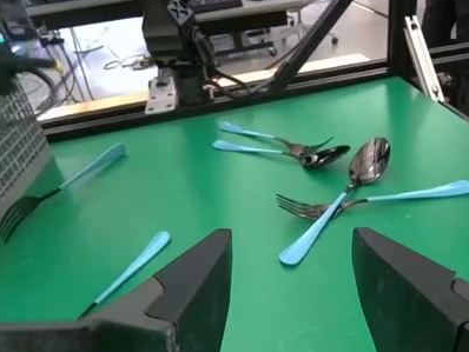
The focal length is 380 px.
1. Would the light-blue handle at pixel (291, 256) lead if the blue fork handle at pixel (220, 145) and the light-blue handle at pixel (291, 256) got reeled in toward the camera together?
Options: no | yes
yes
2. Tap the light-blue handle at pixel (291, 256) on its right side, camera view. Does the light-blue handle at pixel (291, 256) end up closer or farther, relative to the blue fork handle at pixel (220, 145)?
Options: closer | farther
closer
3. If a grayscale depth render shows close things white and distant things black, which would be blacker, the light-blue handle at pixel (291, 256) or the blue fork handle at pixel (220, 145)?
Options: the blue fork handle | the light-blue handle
the blue fork handle
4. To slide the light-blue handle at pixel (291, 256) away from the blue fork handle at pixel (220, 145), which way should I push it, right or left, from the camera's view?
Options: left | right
right
